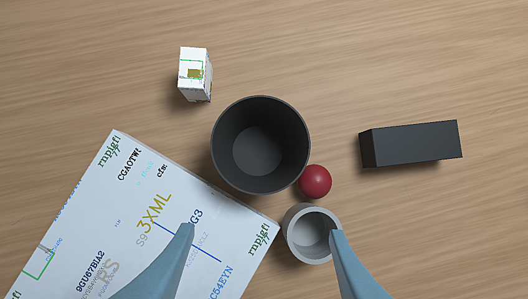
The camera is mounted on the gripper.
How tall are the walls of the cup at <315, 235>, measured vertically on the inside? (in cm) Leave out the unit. 6
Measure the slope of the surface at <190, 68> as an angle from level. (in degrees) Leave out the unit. 0
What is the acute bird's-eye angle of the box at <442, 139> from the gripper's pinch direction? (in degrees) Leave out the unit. 9
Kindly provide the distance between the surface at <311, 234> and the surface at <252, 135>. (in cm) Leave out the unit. 14
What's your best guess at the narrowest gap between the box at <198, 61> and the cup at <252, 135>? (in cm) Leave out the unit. 4
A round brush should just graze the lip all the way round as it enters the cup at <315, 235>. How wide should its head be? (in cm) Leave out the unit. 5
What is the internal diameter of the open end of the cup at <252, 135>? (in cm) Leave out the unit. 9
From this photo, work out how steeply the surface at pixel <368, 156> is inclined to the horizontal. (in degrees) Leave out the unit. 90
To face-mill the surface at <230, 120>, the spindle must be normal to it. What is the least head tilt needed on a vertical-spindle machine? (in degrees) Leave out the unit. 80
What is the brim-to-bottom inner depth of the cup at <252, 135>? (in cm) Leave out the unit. 8
